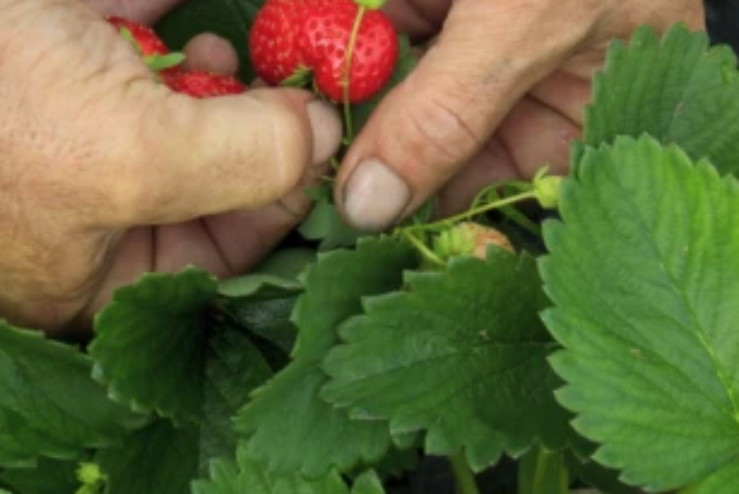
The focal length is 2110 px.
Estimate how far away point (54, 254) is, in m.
0.48
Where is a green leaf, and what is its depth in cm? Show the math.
Pixel: (665, 312)
Edges: (646, 140), (684, 483)
Span in the image = √((684 − 646)² + (483 − 140)²) = 345 px
Actual span ≈ 6.8 cm
Distance from the camera = focal length × actual span / span in the image = 2110 × 6.8 / 345 = 41.6 cm
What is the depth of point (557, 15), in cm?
49.5
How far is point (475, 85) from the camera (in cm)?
48.7
